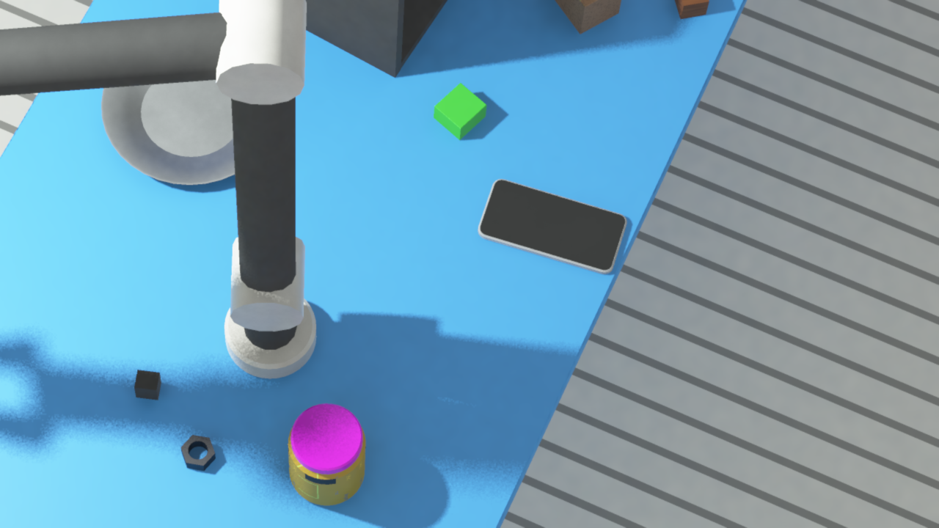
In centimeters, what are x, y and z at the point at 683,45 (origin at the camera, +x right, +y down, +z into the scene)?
(24.7, -25.3, 303.5)

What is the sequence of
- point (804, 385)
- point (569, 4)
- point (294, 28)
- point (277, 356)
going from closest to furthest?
point (294, 28) → point (277, 356) → point (569, 4) → point (804, 385)

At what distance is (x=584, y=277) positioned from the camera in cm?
290.6

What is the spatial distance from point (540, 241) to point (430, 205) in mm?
130

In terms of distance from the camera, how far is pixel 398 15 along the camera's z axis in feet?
9.419

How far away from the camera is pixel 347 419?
2.709m

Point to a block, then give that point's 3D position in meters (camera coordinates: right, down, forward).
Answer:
(460,111), at (-0.010, -0.172, 2.952)

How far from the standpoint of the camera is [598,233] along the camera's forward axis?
2.920 m

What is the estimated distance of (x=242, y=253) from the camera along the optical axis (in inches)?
103.22

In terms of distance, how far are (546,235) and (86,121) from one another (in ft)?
1.751

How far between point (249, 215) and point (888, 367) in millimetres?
1475

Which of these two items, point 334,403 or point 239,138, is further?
point 334,403

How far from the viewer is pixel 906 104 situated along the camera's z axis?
154.32 inches

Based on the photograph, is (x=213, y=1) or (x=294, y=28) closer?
(x=294, y=28)

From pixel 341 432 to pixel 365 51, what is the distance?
0.500 meters

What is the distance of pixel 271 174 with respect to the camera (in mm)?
2435

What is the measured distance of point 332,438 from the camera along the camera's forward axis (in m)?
2.699

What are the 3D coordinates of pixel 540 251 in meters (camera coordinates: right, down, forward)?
(0.078, -0.014, 2.908)
